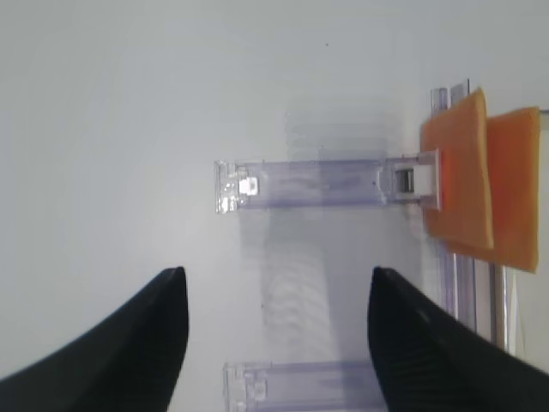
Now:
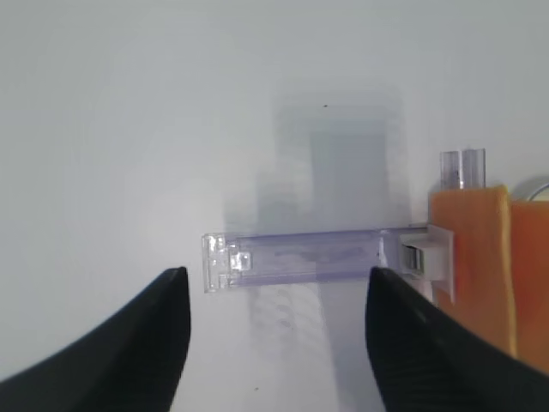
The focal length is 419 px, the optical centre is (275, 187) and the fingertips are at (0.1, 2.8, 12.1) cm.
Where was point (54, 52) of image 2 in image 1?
out of view
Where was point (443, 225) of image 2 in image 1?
[431, 148]
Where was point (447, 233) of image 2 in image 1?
[434, 152]
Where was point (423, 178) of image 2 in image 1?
[415, 116]
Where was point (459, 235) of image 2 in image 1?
[444, 151]
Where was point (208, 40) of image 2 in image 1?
out of view
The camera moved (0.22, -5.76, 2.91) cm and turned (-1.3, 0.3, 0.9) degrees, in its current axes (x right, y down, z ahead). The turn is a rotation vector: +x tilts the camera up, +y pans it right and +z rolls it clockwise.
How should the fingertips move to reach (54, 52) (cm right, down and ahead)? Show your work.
In image 1: out of view, so can't triangulate
Depth ≈ 28.1 cm
Right of the camera ≈ -14.6 cm
Down from the camera ≈ -8.9 cm
From the fingertips = (right, down, depth) - fingertips = (-14.6, -8.9, 28.1) - (0.1, 2.8, 12.1) = (-14.7, -11.7, 16.0) cm
Between the fingers? no
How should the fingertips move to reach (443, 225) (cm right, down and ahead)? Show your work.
In image 1: (431, 148)
Lens distortion: small
Without the rotation = (431, 148) rotated by (1.3, -0.3, -0.9) degrees = (428, 136)
Shift in y = 136 - 225 = -89 px
Pixels from centre = 136 - 187 = -51 px
Depth = (focal length × move down - pixels from centre × move ahead) / shift = (419 × (-5.76) - (-51) × 2.91) / (-89) = (-2413.44 - (-148.41)) / (-89) = -2265.03 / (-89) = 25.4 cm
Right of the camera = (x - centre x) × depth / focal length = (443 - 275) × 25.4 / 419 = 10.2 cm
Down from the camera = (y - centre y) × depth / focal length = (225 - 187) × 25.4 / 419 = 2.3 cm
From the fingertips = (right, down, depth) - fingertips = (10.2, 2.3, 25.4) - (0.1, 2.8, 12.1) = (10.1, -0.5, 13.3) cm
Between the fingers? no
